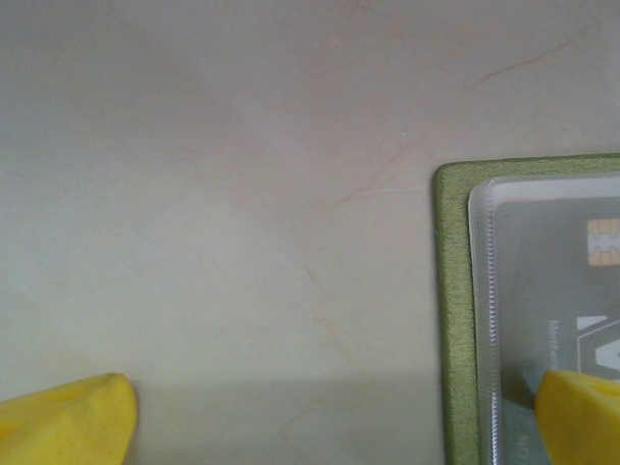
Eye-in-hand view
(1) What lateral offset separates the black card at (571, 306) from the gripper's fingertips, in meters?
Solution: Maybe 0.058 meters to the right.
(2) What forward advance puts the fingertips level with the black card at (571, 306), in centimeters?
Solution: Something like 1.2 centimeters.
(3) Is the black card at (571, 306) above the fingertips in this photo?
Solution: Yes.
